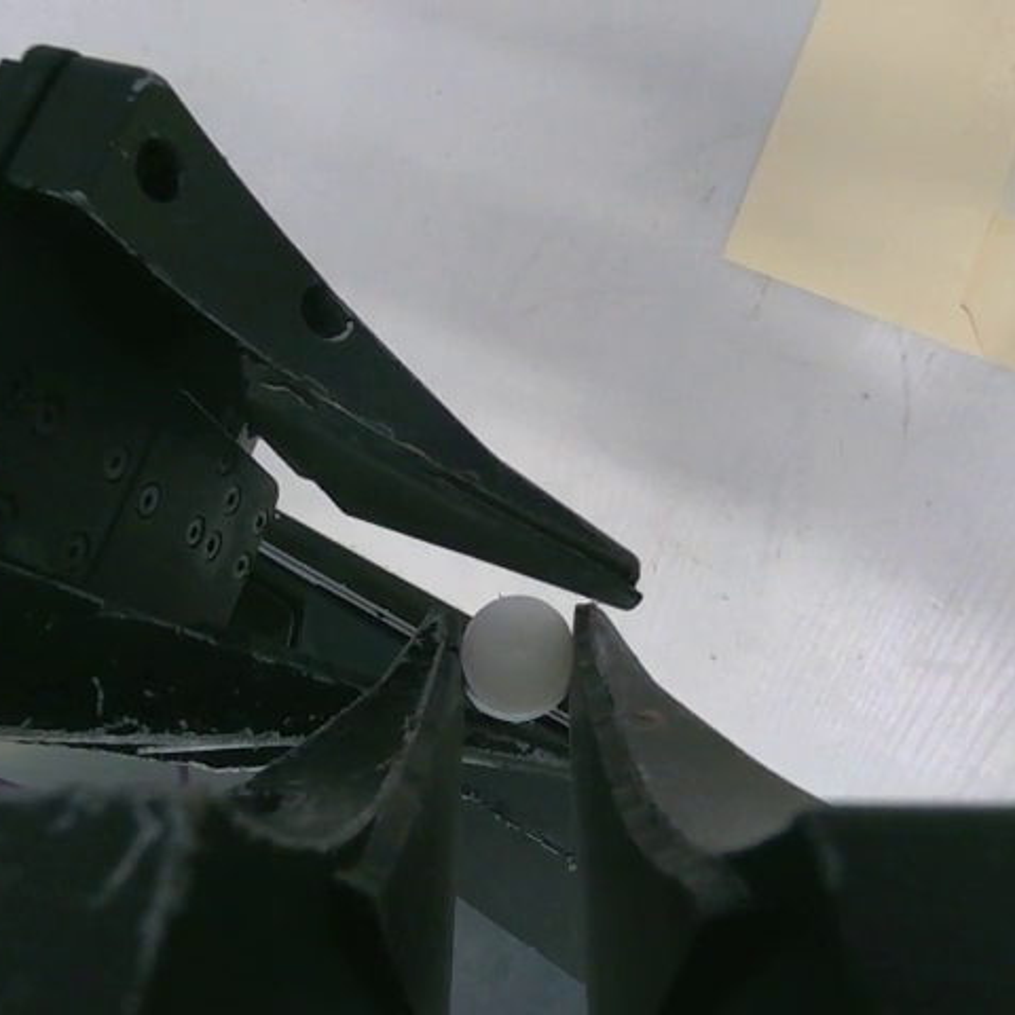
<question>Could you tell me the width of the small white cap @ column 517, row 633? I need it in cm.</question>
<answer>Around 1.4 cm across.</answer>
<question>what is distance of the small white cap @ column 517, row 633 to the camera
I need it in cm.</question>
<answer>12.6 cm from the camera.</answer>
